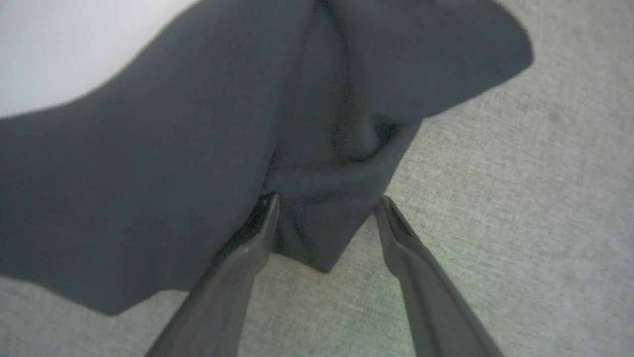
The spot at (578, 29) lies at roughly 11.0 cm from the camera.
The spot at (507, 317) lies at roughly 10.3 cm from the camera.
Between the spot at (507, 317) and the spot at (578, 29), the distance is 14.0 cm.
